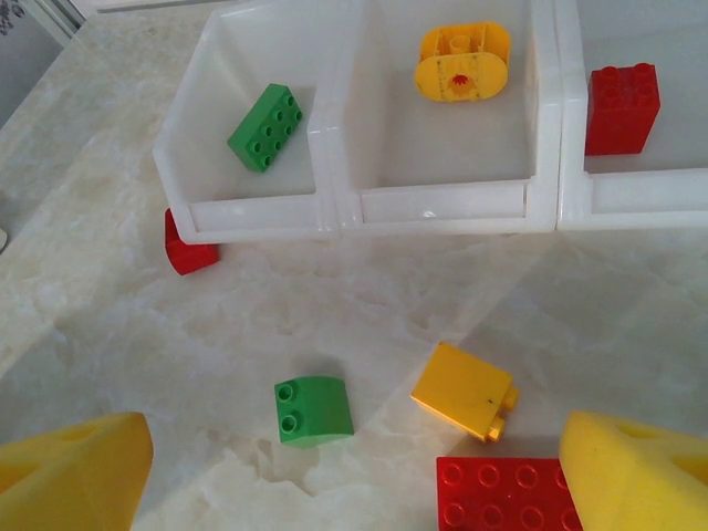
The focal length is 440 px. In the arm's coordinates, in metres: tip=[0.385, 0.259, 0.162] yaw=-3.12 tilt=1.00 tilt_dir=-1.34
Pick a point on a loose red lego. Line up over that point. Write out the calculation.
Loose red lego: at (503, 498)
Where the gripper would land: (441, 477)
Gap right in the image ~ 0.026 m
Gap up in the image ~ -0.009 m
Image right, in the arm's axes = (cos(yaw), sin(yaw)) = (cos(-3.12), sin(-3.12)) = (-1.000, -0.022)
Image up, in the arm's axes = (-sin(yaw), cos(yaw)) = (0.022, -1.000)
Move = gap right * image right + gap up * image up = 0.026 * (-1.000, -0.022) + (-0.009) * (0.022, -1.000) = (-0.026, 0.008) m
New position = tip + move = (0.385, 0.259) + (-0.026, 0.008) = (0.359, 0.267) m
Length of the move = sqrt((-0.026)**2 + 0.008**2) = 0.027 m
Already lined up (within 0.02 m)? 0.027 >= 0.02, so no
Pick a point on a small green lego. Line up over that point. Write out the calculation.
Small green lego: at (315, 410)
Where the gripper would land: (441, 477)
Gap right in the image ~ -0.061 m
Gap up in the image ~ 0.033 m
Image right, in the arm's axes = (cos(yaw), sin(yaw)) = (cos(-3.12), sin(-3.12)) = (-1.000, -0.022)
Image up, in the arm's axes = (-sin(yaw), cos(yaw)) = (0.022, -1.000)
Move = gap right * image right + gap up * image up = -0.061 * (-1.000, -0.022) + 0.033 * (0.022, -1.000) = (0.062, -0.032) m
New position = tip + move = (0.385, 0.259) + (0.062, -0.032) = (0.447, 0.227) m
Length of the move = sqrt(0.062**2 + (-0.032)**2) = 0.070 m
Already lined up (within 0.02 m)? 0.070 >= 0.02, so no
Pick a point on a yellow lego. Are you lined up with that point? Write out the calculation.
Yellow lego: at (465, 388)
Where the gripper would land: (441, 477)
Gap right in the image ~ 0.017 m
Gap up in the image ~ 0.037 m
Image right, in the arm's axes = (cos(yaw), sin(yaw)) = (cos(-3.12), sin(-3.12)) = (-1.000, -0.022)
Image up, in the arm's axes = (-sin(yaw), cos(yaw)) = (0.022, -1.000)
Move = gap right * image right + gap up * image up = 0.017 * (-1.000, -0.022) + 0.037 * (0.022, -1.000) = (-0.016, -0.037) m
New position = tip + move = (0.385, 0.259) + (-0.016, -0.037) = (0.369, 0.222) m
Length of the move = sqrt((-0.016)**2 + (-0.037)**2) = 0.040 m
Lined up (within 0.02 m)? 0.040 >= 0.02, so no
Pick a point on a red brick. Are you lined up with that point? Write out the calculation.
Red brick: at (623, 107)
Where the gripper would land: (441, 477)
Gap right in the image ~ 0.120 m
Gap up in the image ~ 0.175 m
Image right, in the arm's axes = (cos(yaw), sin(yaw)) = (cos(-3.12), sin(-3.12)) = (-1.000, -0.022)
Image up, in the arm's axes = (-sin(yaw), cos(yaw)) = (0.022, -1.000)
Move = gap right * image right + gap up * image up = 0.120 * (-1.000, -0.022) + 0.175 * (0.022, -1.000) = (-0.116, -0.178) m
New position = tip + move = (0.385, 0.259) + (-0.116, -0.178) = (0.269, 0.081) m
Length of the move = sqrt((-0.116)**2 + (-0.178)**2) = 0.212 m
Lined up (within 0.02 m)? 0.212 >= 0.02, so no
